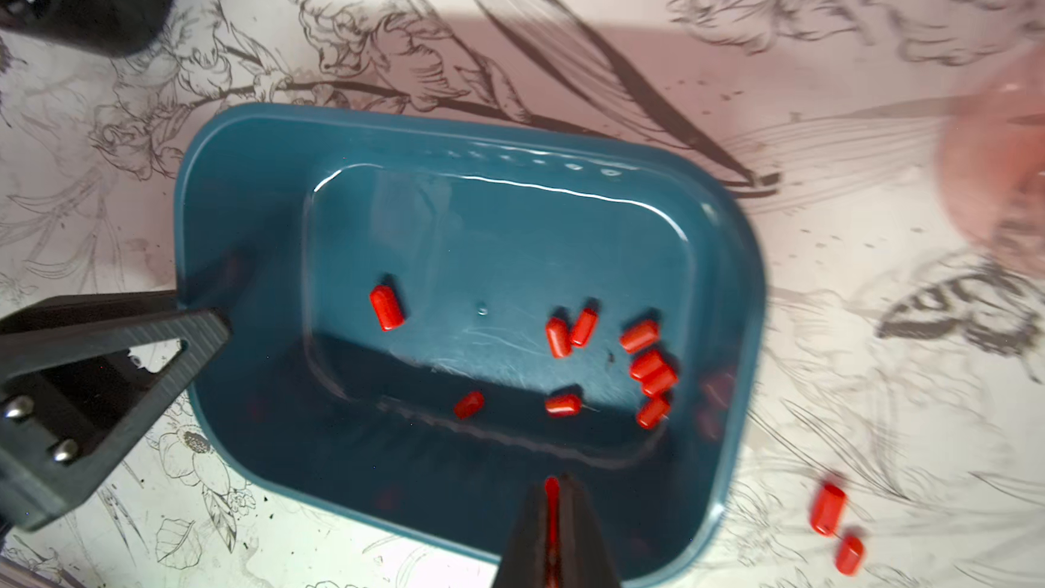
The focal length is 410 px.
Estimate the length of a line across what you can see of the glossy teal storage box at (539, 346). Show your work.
Physical size: about 24.4 cm
Edges: (177, 271), (750, 390)
Apparent size = sqrt((750 - 177)^2 + (390 - 271)^2) = 585 px
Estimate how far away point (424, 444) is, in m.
0.226
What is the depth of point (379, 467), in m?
0.210
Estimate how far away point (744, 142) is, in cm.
18.6
